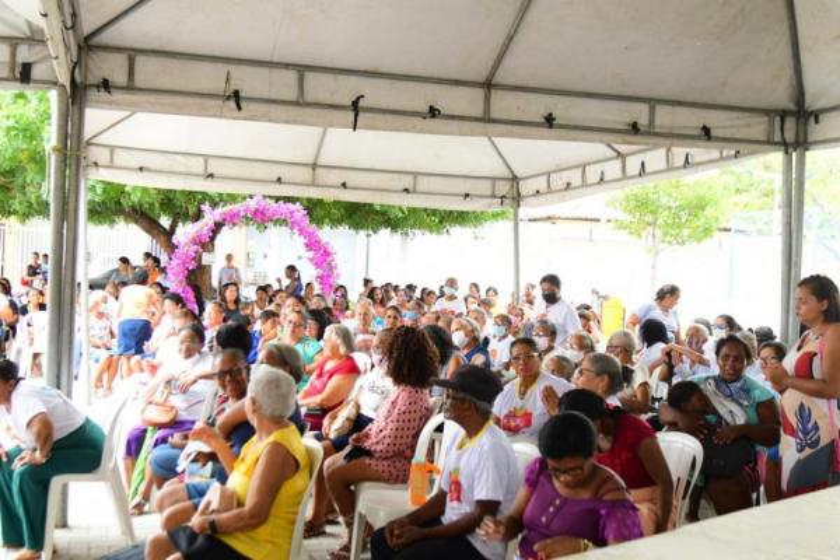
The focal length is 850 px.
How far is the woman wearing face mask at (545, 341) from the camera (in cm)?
715.2
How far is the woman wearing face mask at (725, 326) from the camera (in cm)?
831.2
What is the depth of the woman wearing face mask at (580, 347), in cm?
648.6
